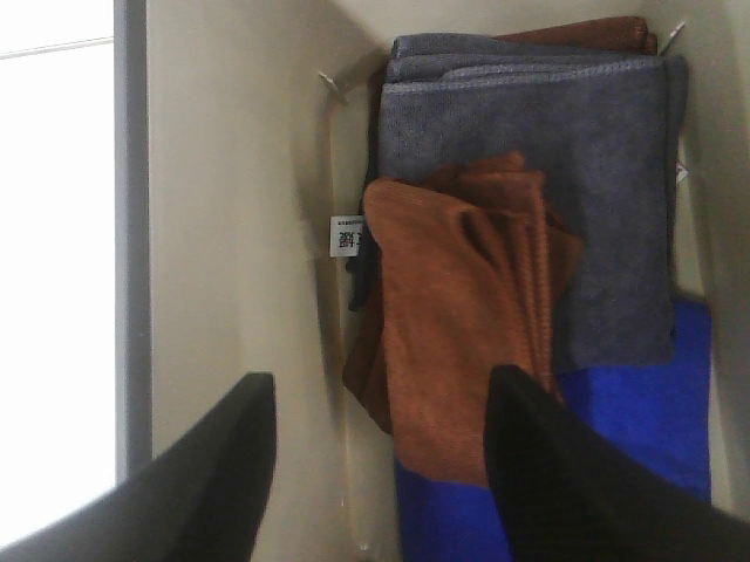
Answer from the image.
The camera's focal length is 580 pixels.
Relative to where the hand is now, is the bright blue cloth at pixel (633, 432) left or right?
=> Right
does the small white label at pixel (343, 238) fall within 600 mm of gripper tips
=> Yes
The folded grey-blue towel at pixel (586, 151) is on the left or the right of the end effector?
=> Right
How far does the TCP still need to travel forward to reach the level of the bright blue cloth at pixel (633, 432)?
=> 15.2 cm
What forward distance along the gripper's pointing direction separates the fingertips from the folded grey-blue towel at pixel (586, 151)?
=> 21.1 cm
